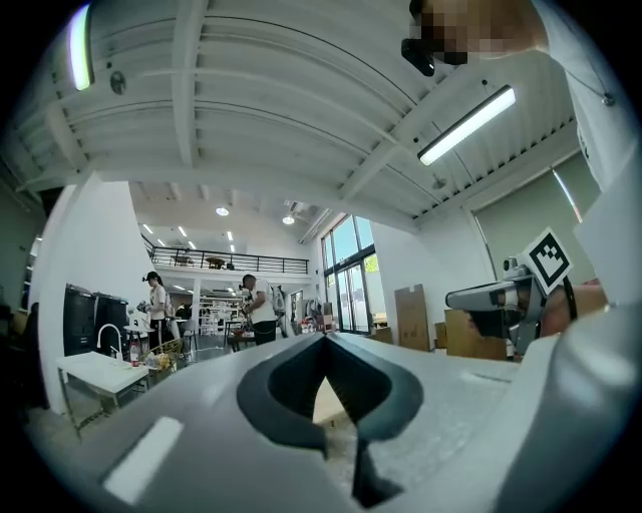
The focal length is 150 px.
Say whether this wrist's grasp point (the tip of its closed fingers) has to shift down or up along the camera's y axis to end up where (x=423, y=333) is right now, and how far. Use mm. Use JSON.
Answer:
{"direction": "down", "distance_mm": 1324}

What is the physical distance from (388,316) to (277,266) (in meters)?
5.488

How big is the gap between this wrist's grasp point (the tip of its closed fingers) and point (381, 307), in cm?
440.5

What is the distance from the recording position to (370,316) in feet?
14.124

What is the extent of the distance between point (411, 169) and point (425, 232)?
1.564 m

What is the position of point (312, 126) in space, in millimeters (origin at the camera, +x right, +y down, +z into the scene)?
(-113, -1231, 1165)

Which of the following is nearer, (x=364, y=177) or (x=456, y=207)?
(x=364, y=177)

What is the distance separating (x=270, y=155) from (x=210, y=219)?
688.3 centimetres

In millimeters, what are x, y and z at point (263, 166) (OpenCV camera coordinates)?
(-709, -1057, 1543)

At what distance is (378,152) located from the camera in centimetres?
137.2

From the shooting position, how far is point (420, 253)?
2858 millimetres

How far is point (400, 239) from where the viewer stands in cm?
331.4

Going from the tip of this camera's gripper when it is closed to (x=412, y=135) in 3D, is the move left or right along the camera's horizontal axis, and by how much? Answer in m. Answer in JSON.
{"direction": "right", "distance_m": 0.863}

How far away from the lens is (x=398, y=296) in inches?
118.78

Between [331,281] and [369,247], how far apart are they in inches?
101.29

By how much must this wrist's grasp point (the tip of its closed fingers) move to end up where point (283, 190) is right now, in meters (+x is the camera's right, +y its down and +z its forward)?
(-0.482, -0.827, 1.532)

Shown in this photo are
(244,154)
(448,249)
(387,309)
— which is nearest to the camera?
(244,154)

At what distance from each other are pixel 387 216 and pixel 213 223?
296.29 inches

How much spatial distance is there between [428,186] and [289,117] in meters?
2.155

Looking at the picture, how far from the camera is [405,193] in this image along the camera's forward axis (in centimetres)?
215.6

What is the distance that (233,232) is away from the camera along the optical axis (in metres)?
6.633

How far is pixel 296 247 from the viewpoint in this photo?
7.965 m

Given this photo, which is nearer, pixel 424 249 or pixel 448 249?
pixel 448 249

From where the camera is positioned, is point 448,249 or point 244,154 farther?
point 448,249

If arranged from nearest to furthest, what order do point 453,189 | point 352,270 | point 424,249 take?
point 453,189, point 424,249, point 352,270

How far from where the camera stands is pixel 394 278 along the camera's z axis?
3.395 m

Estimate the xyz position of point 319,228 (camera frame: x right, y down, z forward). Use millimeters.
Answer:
(-230, -1323, 6898)
